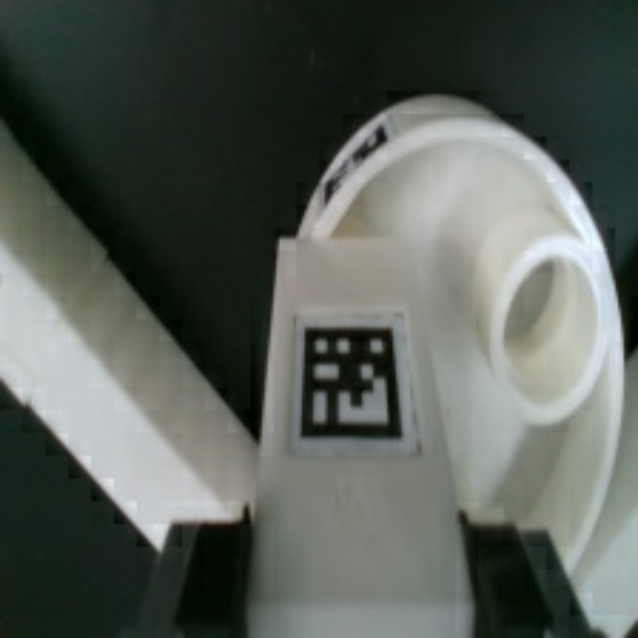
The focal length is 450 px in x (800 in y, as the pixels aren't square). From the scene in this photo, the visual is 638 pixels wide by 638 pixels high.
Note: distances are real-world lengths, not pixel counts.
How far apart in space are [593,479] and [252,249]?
114 mm

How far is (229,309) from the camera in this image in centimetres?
15.8

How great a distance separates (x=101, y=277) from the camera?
0.147m

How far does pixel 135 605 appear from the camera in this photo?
186mm

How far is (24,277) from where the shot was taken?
0.126 meters

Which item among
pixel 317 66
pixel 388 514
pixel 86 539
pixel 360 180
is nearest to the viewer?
pixel 388 514

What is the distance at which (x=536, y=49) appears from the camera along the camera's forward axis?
139 millimetres

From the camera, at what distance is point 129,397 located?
133 mm

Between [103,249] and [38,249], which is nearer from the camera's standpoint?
[38,249]

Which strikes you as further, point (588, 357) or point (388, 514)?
point (588, 357)

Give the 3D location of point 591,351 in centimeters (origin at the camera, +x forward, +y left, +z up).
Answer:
(12.6, -7.5, -0.6)

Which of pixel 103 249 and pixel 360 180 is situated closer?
pixel 360 180

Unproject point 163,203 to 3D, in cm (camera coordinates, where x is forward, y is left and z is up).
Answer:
(15.1, 5.3, 2.1)

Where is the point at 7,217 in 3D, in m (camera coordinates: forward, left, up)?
(0.130, 0.091, 0.016)

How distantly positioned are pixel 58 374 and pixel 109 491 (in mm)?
25

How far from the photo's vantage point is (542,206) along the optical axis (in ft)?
0.429

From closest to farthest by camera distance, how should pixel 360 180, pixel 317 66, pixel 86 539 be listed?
pixel 360 180 → pixel 317 66 → pixel 86 539

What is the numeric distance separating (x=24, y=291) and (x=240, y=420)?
72 millimetres

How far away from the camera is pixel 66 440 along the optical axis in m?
0.135

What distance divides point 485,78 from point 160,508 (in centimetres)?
12.6

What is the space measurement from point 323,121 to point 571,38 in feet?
0.253

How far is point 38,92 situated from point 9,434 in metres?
0.075

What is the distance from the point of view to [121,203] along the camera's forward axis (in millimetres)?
151
